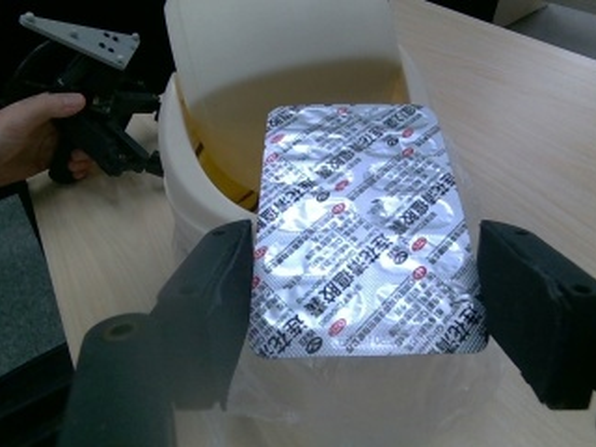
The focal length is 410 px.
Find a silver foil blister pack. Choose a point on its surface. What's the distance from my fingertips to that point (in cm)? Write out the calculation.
Where the fingertips would meet: pixel (362, 246), depth ≈ 11.2 cm
Silver foil blister pack: pixel (365, 284), depth ≈ 9.0 cm
Ahead = object depth - fingertip depth = 9.0 - 11.2 = -2.2 cm
Right of the fingertips ≈ -0.1 cm
Down from the fingertips ≈ 0.7 cm
Total distance = sqrt(ahead^2 + right^2 + down^2) = sqrt((-2.2)^2 + (-0.1)^2 + 0.7^2) = 2.3 cm
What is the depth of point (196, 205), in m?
0.153
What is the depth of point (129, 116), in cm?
39.9
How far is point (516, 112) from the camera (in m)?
0.430
